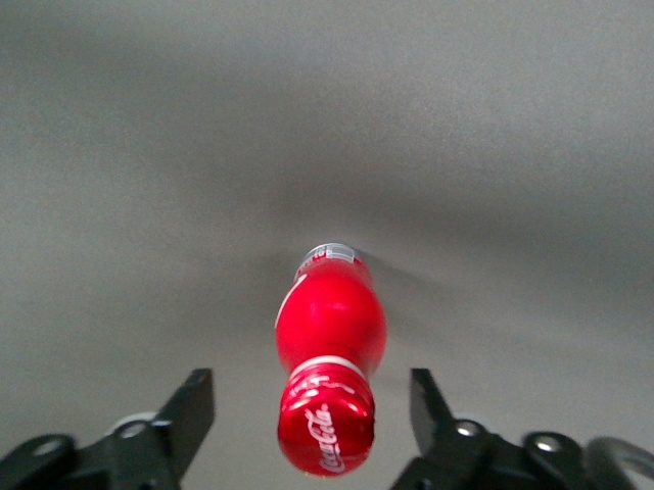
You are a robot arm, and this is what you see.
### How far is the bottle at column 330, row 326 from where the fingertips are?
about 3.1 cm

